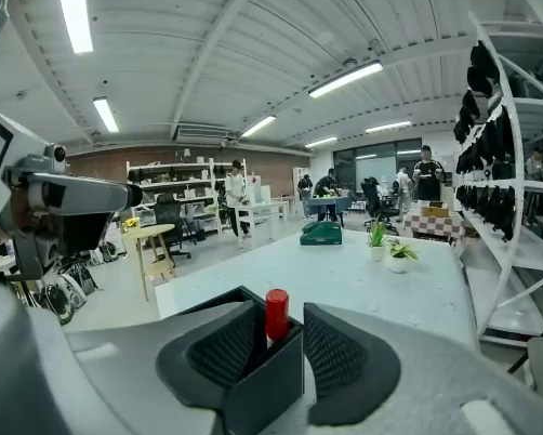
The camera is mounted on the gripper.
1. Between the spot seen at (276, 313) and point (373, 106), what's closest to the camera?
spot seen at (276, 313)
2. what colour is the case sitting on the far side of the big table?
The case is green.
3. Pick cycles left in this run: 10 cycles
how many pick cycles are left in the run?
There are 10 cycles left in this run.
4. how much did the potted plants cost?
I can't tell the price of the plants from the photo.
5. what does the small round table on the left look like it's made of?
Light-coloured wood.
